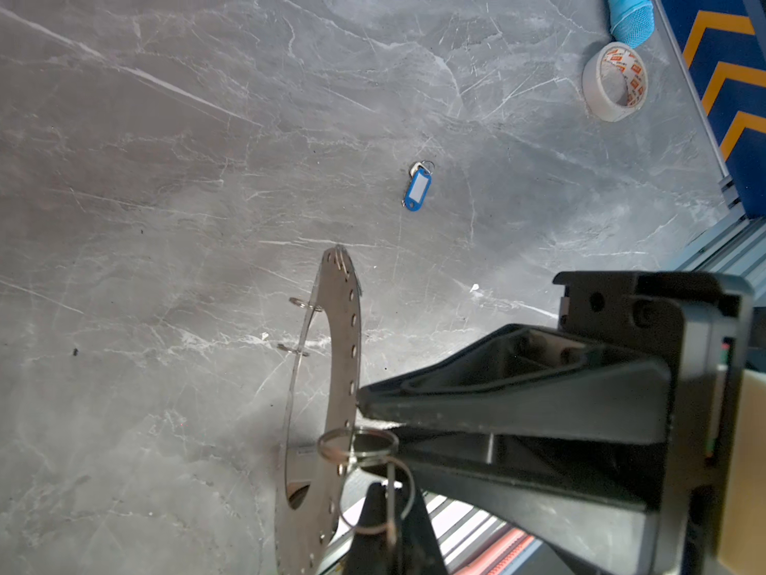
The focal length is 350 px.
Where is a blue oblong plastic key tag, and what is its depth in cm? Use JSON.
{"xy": [418, 187], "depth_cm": 40.6}
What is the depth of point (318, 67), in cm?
38.5
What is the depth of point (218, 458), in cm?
34.1
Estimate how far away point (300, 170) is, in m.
0.38
